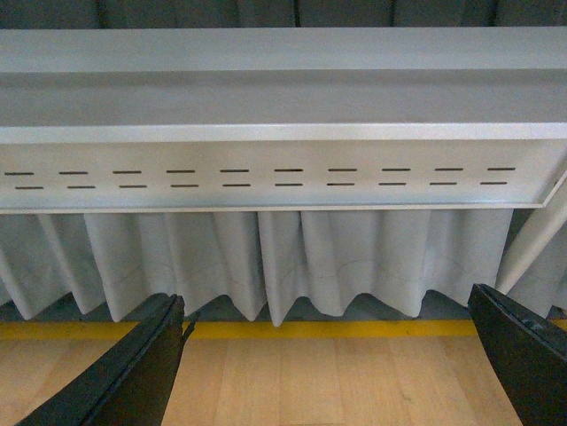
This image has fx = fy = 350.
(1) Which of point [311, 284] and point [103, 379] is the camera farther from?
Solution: point [311, 284]
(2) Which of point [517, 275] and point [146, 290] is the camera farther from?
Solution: point [146, 290]
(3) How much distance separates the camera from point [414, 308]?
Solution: 28.2 inches
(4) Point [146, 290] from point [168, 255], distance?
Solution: 4.4 inches
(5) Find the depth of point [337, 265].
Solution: 30.1 inches
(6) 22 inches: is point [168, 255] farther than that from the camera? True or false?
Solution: true
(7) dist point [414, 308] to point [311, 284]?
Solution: 8.4 inches
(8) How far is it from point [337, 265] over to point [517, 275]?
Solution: 13.6 inches
